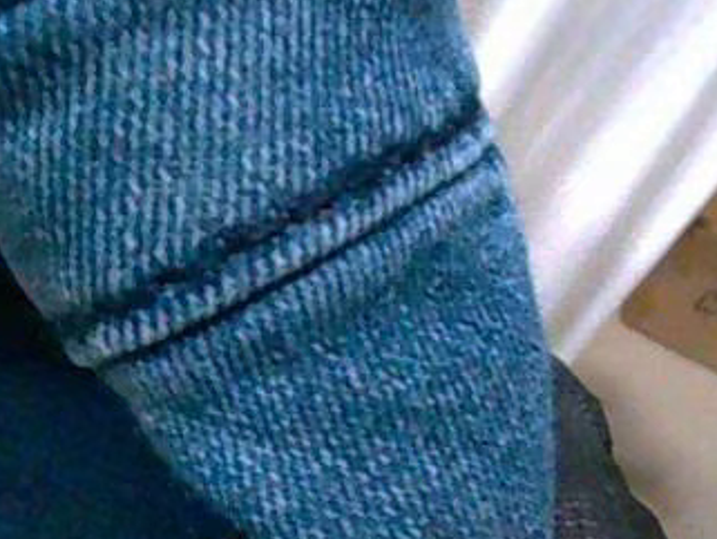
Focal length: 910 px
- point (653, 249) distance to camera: 25.0 inches
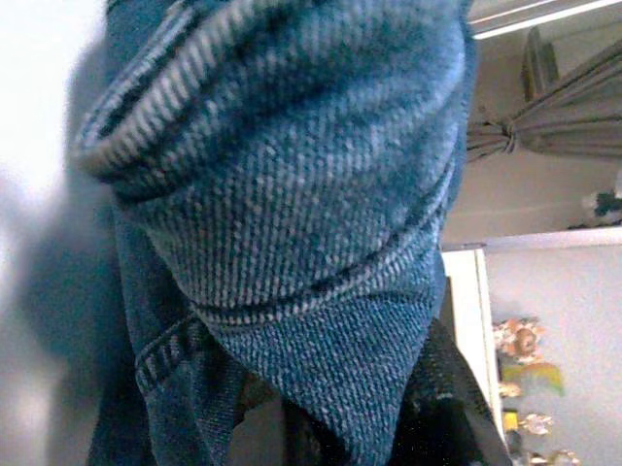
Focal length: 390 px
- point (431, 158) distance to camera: 2.4 inches
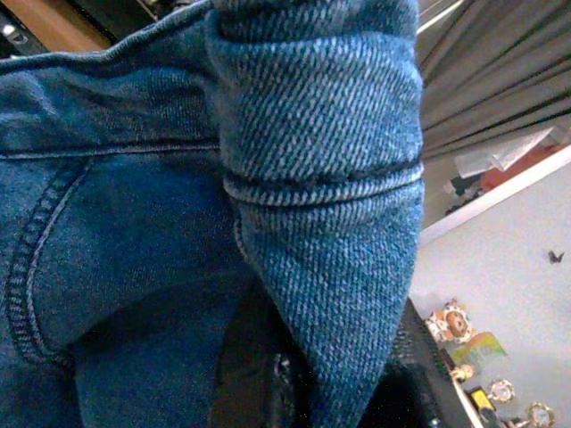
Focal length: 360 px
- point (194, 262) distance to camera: 4.0 inches
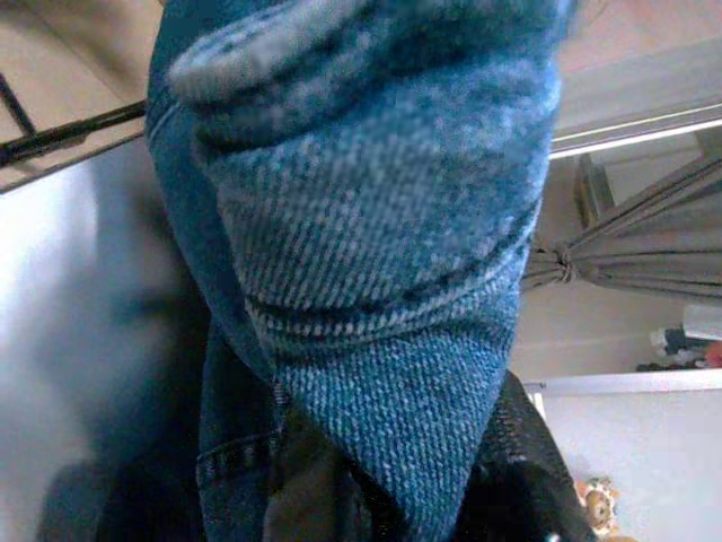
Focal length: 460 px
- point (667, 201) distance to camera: 44.8 inches
